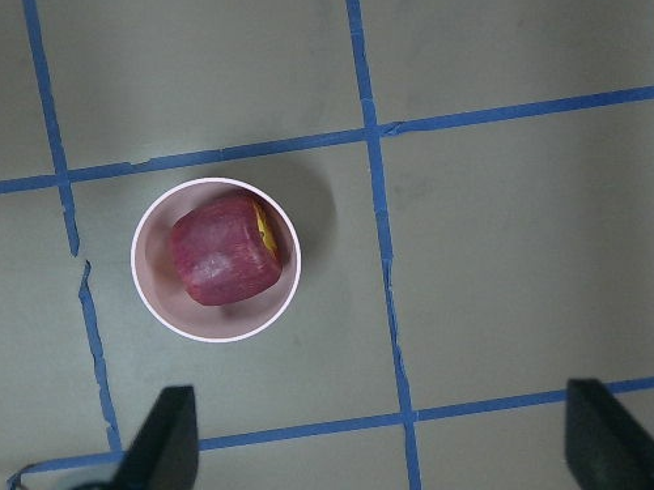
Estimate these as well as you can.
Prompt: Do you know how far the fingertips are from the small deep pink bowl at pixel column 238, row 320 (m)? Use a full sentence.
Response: The distance separating the small deep pink bowl at pixel column 238, row 320 from the fingertips is 0.299 m.

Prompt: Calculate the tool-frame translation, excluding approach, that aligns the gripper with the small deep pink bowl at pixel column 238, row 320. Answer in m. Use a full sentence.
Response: It's 0.083 m left and 0.076 m down in the gripper's frame.

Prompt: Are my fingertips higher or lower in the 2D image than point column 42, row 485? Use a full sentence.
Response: In the 2D image, the fingertips appear higher than point column 42, row 485.

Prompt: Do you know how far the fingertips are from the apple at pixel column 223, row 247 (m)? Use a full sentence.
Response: The distance separating the apple at pixel column 223, row 247 from the fingertips is 0.265 m.

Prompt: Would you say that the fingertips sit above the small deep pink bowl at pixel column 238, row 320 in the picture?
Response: No.

